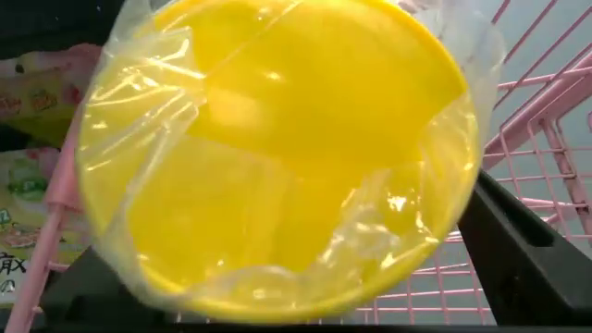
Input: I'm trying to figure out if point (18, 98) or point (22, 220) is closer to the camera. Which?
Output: Point (22, 220).
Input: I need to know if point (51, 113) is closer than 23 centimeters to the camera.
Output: No.
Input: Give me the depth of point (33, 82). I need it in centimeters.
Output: 27.7 centimeters.
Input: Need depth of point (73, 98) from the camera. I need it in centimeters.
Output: 28.2 centimeters.
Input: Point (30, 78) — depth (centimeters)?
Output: 27.5 centimeters.
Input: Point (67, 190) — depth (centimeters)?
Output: 17.8 centimeters.
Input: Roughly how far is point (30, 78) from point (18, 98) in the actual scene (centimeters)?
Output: 2.8 centimeters.
